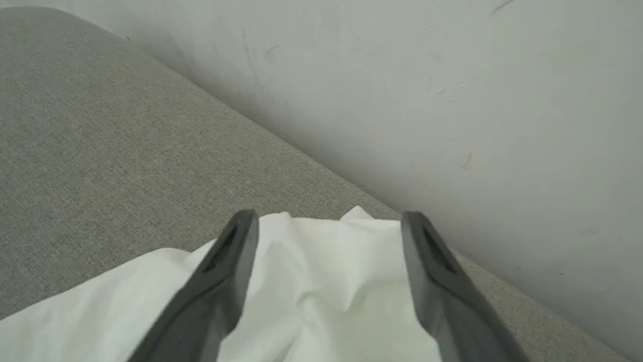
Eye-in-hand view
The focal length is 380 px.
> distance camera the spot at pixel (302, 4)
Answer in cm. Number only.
31.7
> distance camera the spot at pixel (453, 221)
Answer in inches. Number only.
14.8
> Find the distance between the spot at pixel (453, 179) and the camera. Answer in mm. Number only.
339
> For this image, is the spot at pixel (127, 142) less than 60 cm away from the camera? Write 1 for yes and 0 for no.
1
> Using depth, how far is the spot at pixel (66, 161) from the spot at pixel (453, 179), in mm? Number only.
306
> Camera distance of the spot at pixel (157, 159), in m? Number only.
0.278
